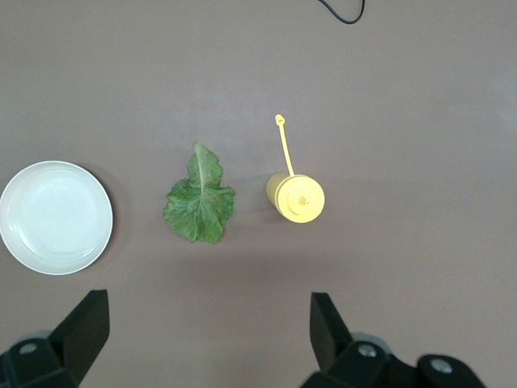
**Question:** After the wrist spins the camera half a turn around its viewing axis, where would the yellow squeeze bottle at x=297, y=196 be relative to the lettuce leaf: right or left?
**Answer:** left

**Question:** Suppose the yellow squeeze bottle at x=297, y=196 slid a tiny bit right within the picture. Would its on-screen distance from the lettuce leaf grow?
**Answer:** yes

